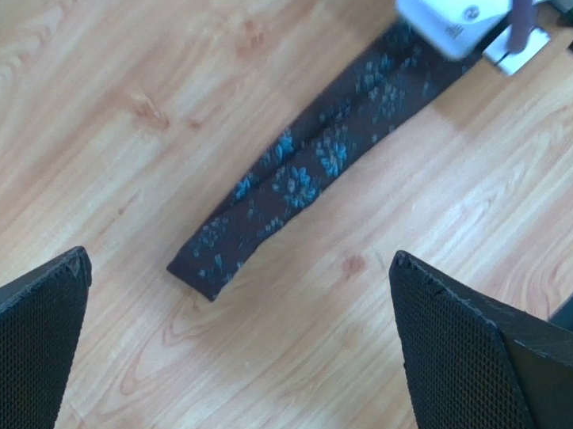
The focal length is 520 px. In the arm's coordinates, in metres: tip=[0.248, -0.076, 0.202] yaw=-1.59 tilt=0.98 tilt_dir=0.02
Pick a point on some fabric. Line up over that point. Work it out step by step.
Fabric: pixel (401, 72)
Where the gripper would land: (254, 259)
Gap right in the picture ≈ 0.095 m
Gap up in the picture ≈ 0.123 m
Picture right, in the arm's axes = (cos(yaw), sin(yaw)) = (cos(-1.59), sin(-1.59)) = (-0.019, -1.000)
Picture up, in the arm's axes = (-sin(yaw), cos(yaw)) = (1.000, -0.019)
Move = gap right × picture right + gap up × picture up = 0.095 × (-0.019, -1.000) + 0.123 × (1.000, -0.019) = (0.121, -0.097) m
Target = tip + move = (0.248, -0.076) + (0.121, -0.097) = (0.369, -0.173) m
Distance to move = √(0.121² + (-0.097)²) = 0.155 m
Lined up before moving (within 0.02 m)? 0.155 ≥ 0.02, so no
